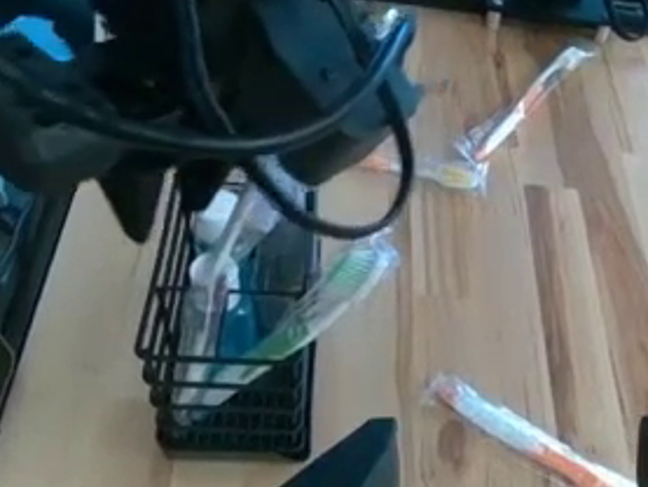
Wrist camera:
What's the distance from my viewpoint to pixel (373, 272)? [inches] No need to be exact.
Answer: 12
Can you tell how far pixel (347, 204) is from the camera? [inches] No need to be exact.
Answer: 22
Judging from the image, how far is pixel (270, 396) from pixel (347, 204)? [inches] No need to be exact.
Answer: 7
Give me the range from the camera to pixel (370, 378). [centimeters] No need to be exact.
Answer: 46
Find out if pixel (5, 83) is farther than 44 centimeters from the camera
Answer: no
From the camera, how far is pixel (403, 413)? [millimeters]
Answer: 445
